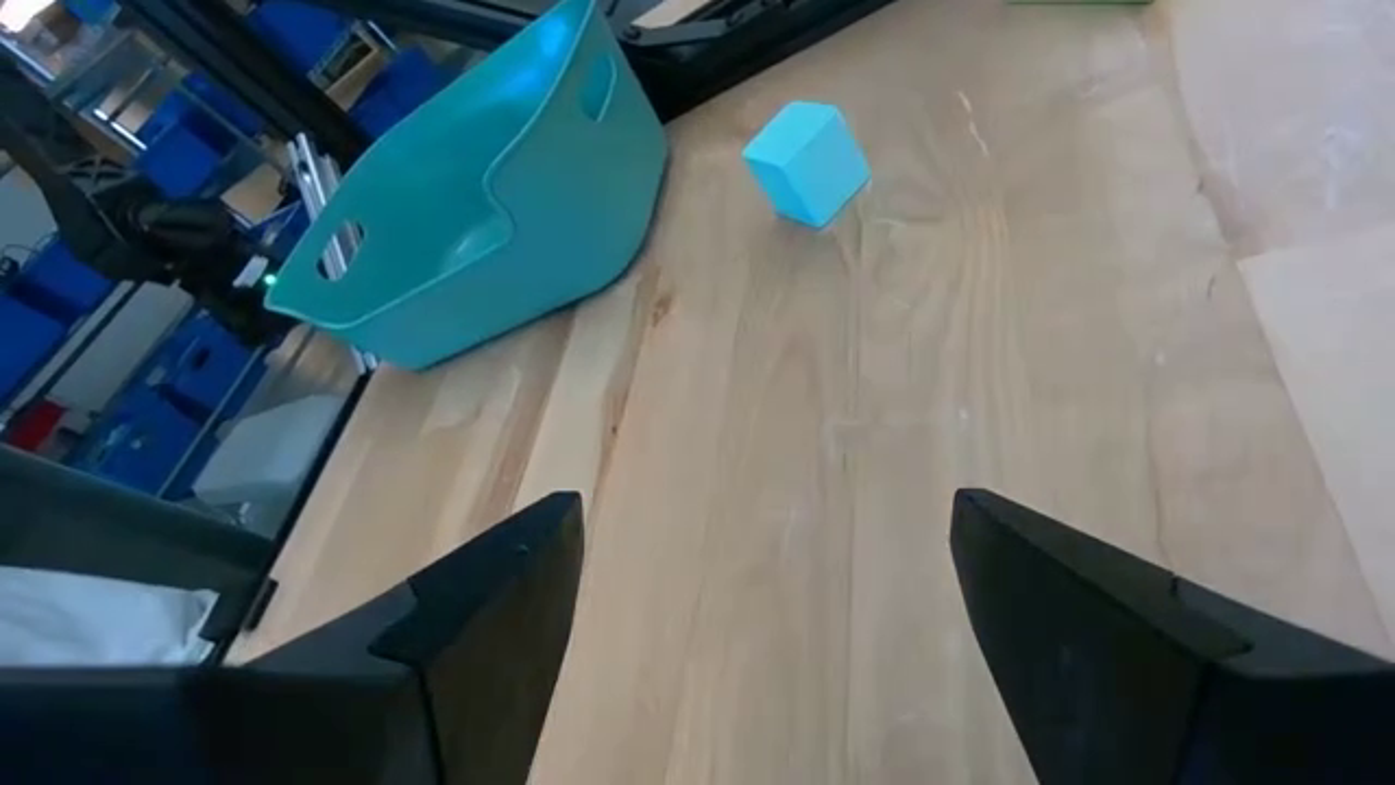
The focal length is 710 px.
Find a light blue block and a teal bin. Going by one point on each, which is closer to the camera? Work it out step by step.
Light blue block: pixel (807, 162), depth ≈ 24.3 cm
Teal bin: pixel (495, 197), depth ≈ 26.9 cm
Comparison: 24.3 < 26.9
Answer: light blue block
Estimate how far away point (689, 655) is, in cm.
18.6
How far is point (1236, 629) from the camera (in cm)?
6.4
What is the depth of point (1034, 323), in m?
0.183
